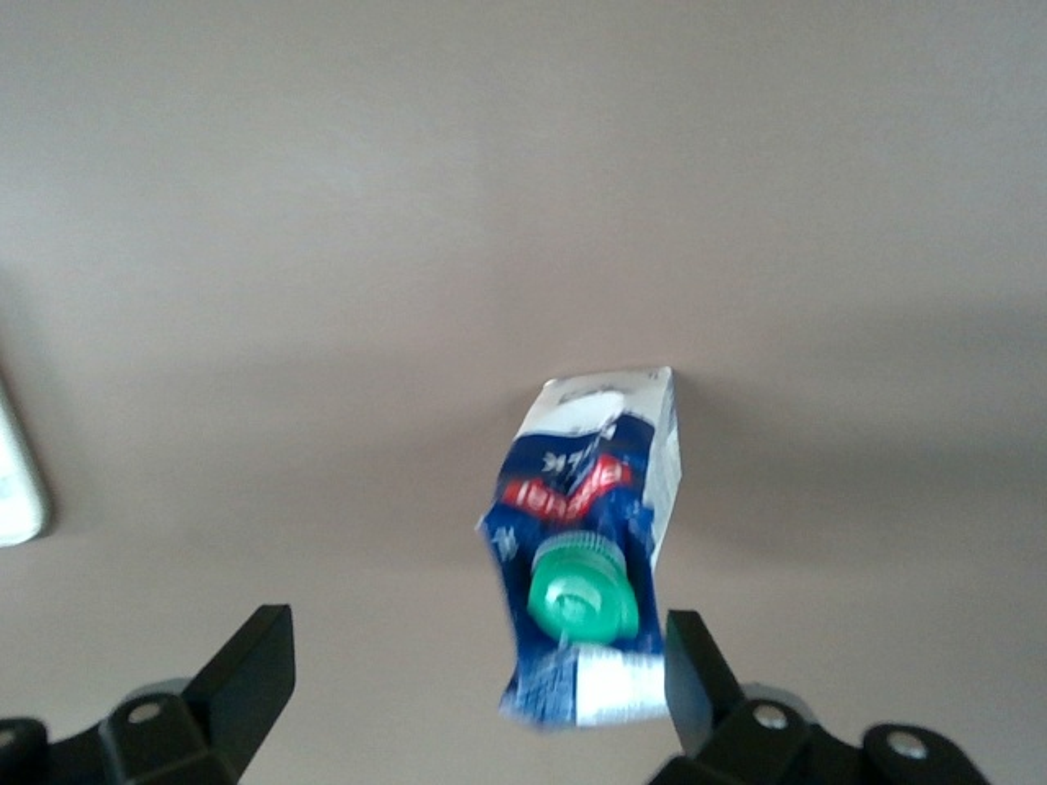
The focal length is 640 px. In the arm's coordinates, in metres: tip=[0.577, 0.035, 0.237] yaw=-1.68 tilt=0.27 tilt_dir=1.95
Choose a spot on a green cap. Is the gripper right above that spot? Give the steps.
Green cap: at (579, 601)
Where the gripper would land: (525, 545)
Gap right in the image ≈ 0.020 m
Gap up in the image ≈ -0.010 m
Image right, in the arm's axes = (cos(yaw), sin(yaw)) = (cos(-1.68), sin(-1.68)) = (-0.109, -0.994)
Image up, in the arm's axes = (-sin(yaw), cos(yaw)) = (0.994, -0.109)
Move = gap right × image right + gap up × image up = 0.020 × (-0.109, -0.994) + (-0.010) × (0.994, -0.109) = (-0.012, -0.019) m
Goal = tip + move = (0.577, 0.035) + (-0.012, -0.019) = (0.565, 0.016) m
Distance to move = √((-0.012)² + (-0.019)²) = 0.022 m
Lined up (within 0.02 m)? 0.022 ≥ 0.02, so no
